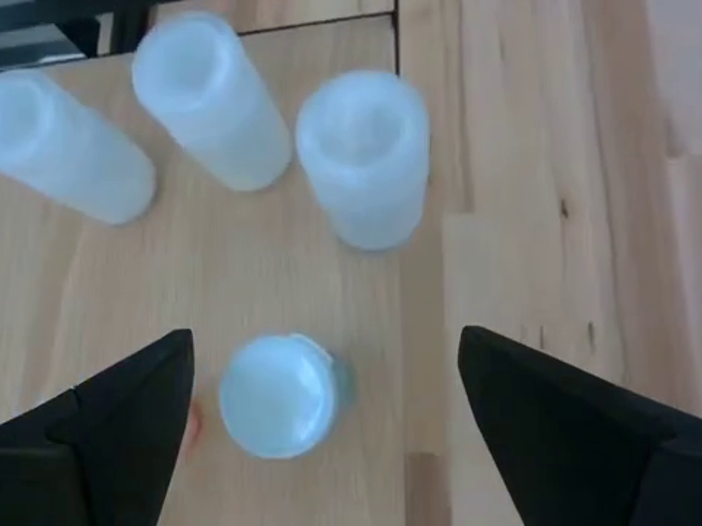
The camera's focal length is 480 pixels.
The side-to-side move that centers the gripper on the small white-capped bottle near 201,89 is 3 cm to the left.
Projected onto the approach axis, the distance from the fingertips to the small white-capped bottle near 201,89 comes to 4 cm.
